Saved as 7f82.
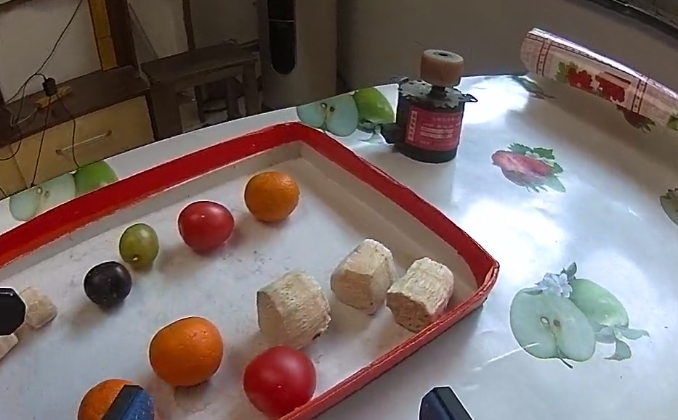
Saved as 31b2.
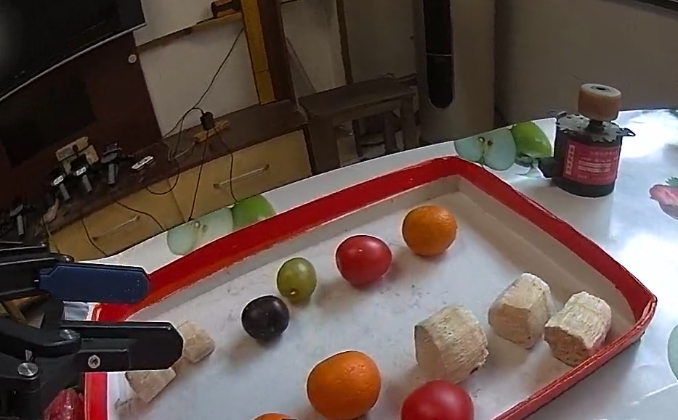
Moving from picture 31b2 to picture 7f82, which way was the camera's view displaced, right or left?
right
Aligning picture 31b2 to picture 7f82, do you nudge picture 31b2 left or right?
left
